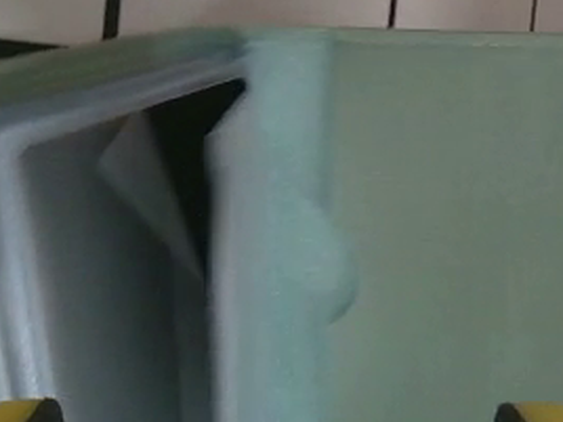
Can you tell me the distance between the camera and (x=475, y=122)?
16.3 centimetres

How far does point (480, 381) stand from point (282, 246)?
0.050 metres

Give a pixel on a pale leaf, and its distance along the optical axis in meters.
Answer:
[150, 196], 0.155 meters

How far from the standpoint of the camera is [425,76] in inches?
6.45

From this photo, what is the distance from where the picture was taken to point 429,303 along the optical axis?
179 mm

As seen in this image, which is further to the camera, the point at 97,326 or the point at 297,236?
the point at 297,236

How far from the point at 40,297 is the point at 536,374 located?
3.89 inches

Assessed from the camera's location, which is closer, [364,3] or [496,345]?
[496,345]

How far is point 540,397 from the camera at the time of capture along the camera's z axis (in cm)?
17.3

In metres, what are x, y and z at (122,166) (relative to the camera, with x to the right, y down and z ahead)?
(-0.028, -0.008, 0.147)

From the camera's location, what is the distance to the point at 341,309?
18.8cm

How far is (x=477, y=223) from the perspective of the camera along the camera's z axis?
169 mm

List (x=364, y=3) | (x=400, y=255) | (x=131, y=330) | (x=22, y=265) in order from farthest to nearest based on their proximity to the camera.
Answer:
(x=364, y=3), (x=400, y=255), (x=131, y=330), (x=22, y=265)

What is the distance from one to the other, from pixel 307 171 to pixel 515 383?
0.061 m

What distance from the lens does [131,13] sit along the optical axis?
15.7 centimetres

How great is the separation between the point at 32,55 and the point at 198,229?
1.89 inches

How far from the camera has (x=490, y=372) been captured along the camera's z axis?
17.6 cm

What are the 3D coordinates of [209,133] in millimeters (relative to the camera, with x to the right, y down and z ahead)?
(-14, -15, 163)
